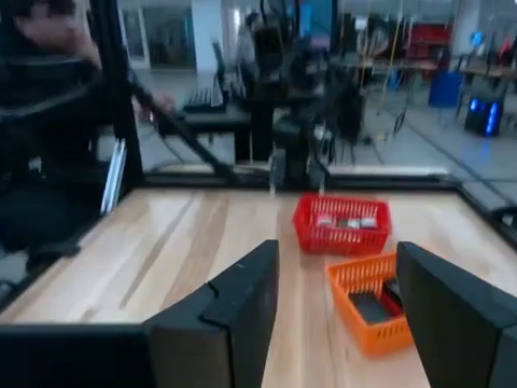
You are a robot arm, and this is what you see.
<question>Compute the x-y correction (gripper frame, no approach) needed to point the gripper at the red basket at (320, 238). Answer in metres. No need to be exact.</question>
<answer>The gripper should go 0.01 metres right and 0.20 metres down.</answer>
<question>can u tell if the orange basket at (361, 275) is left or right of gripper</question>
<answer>Confirmed: right.</answer>
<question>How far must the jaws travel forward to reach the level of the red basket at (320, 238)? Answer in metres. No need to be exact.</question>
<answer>About 0.39 metres, forward only.</answer>
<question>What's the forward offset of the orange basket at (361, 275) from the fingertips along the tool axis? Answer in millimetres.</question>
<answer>Looks like 295 millimetres.</answer>
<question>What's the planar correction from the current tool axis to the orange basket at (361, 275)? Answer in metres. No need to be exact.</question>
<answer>Shift 0.06 metres right and 0.20 metres down.</answer>
